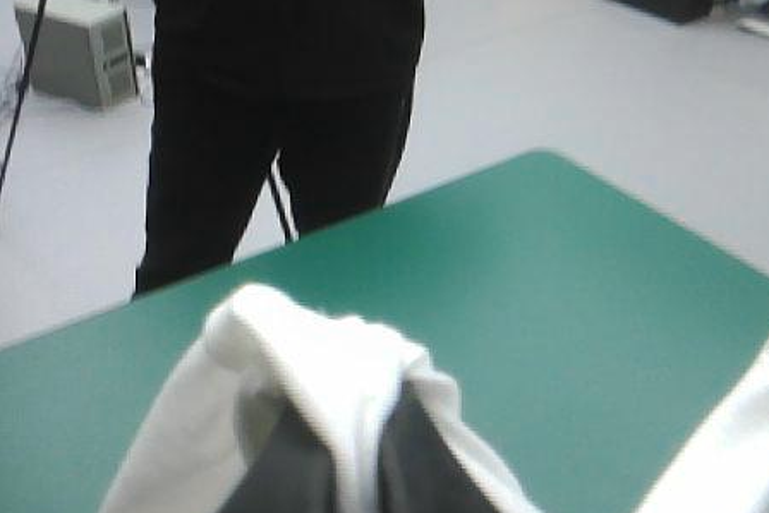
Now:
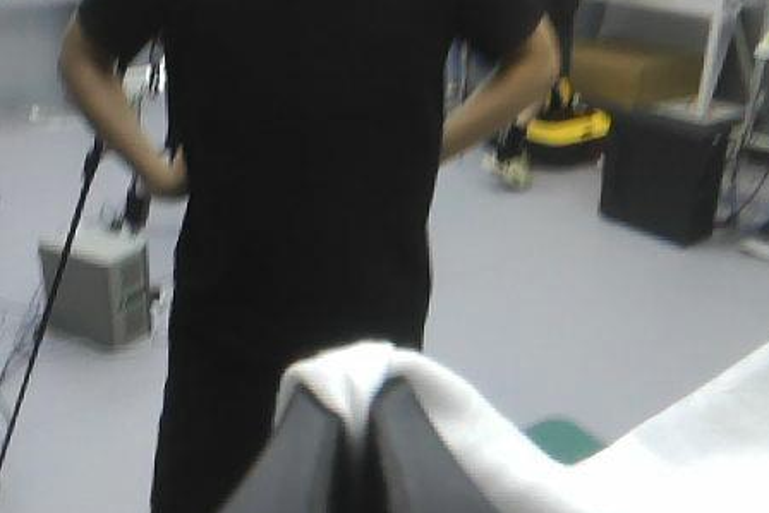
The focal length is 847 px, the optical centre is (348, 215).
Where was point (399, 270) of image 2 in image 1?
[388, 6]
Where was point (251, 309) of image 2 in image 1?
[234, 44]
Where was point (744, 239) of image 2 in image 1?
[742, 18]
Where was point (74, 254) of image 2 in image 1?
[50, 13]
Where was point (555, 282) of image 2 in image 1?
[548, 52]
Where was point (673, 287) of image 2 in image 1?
[667, 59]
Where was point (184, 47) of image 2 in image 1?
out of view
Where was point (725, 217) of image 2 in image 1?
out of view
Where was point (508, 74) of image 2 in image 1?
out of view
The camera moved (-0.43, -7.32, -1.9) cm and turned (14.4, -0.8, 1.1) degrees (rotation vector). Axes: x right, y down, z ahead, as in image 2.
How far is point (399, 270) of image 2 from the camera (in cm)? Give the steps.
In image 1: (388, 6)
Lens distortion: small
Corrected for the turn = (388, 6) rotated by (-14.4, 0.8, -1.1) degrees = (397, 222)
Shift in y = 222 − 270 = -48 px
Pixels from centre = 222 − 215 = 7 px
Depth = (focal length × move down − pixels from centre × move ahead) ÷ shift = (847 × (-7.32) − 7 × (-1.9)) ÷ (-48) = (-6200.04 − (-13.3)) ÷ (-48) = -6186.74 ÷ (-48) = 128.9 cm
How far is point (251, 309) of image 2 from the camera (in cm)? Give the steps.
In image 1: (234, 44)
Lens distortion: small
Corrected for the turn = (234, 44) rotated by (-14.4, 0.8, -1.1) degrees = (247, 261)
Shift in y = 261 − 309 = -48 px
Pixels from centre = 261 − 215 = 46 px
Depth = (focal length × move down − pixels from centre × move ahead) ÷ shift = (847 × (-7.32) − 46 × (-1.9)) ÷ (-48) = (-6200.04 − (-87.4)) ÷ (-48) = -6112.64 ÷ (-48) = 127.3 cm
